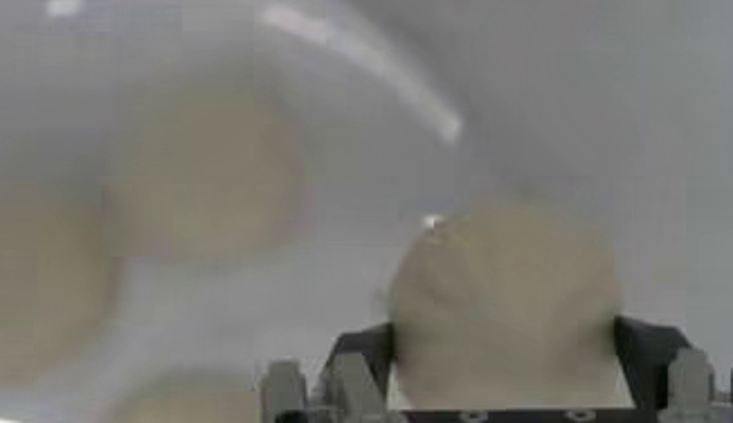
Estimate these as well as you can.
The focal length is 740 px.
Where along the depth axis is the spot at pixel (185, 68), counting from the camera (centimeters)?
Estimated at 35.5 centimetres.

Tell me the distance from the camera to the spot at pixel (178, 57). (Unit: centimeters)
35.4 centimetres.

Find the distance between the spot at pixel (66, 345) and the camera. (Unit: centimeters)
I'd say 34.9 centimetres.

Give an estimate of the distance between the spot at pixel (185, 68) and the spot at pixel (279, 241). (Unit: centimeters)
Around 9.2 centimetres, point to point.

